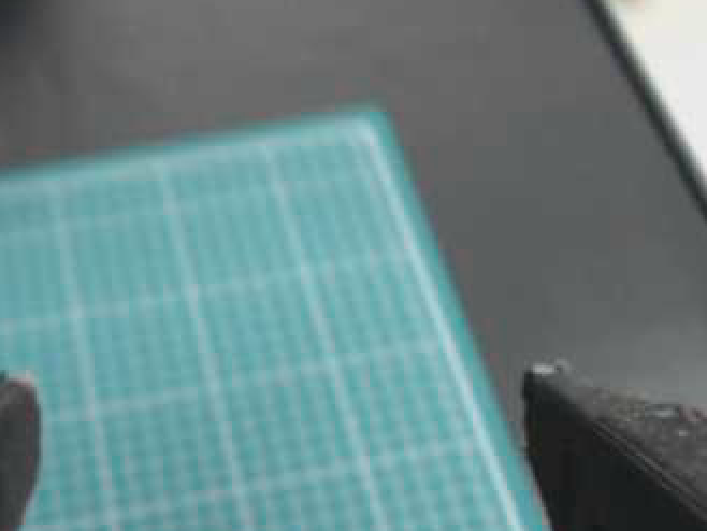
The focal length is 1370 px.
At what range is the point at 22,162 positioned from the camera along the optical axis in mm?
646

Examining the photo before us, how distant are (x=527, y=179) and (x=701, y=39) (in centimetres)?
139.1

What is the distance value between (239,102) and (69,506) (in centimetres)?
23.6

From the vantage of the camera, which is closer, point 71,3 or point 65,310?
point 65,310

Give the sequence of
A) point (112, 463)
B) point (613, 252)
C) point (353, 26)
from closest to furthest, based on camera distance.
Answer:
point (112, 463), point (613, 252), point (353, 26)

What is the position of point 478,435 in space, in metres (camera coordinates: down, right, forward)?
(0.068, 0.050, 0.548)

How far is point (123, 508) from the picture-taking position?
52.4 cm

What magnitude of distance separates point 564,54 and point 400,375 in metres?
0.219

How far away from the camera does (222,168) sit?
0.644 meters

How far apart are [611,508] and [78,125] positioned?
0.567 m

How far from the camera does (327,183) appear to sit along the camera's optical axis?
63.9 cm

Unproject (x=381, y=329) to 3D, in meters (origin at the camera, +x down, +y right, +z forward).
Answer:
(0.027, 0.012, 0.582)

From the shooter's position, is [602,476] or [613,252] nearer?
[602,476]

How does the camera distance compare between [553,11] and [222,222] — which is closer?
[222,222]

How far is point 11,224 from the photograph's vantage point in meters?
0.621

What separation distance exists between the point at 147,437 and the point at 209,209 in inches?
4.96

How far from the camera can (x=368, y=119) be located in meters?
0.667

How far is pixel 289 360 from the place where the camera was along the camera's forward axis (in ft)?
1.878

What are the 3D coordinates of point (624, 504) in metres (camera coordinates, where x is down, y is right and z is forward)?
(0.021, 0.024, 0.120)

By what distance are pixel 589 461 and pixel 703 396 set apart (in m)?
0.449

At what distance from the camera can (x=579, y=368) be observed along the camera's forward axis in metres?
0.572

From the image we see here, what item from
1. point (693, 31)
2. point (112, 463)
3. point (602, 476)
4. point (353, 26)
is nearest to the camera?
point (602, 476)

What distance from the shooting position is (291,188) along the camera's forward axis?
637mm
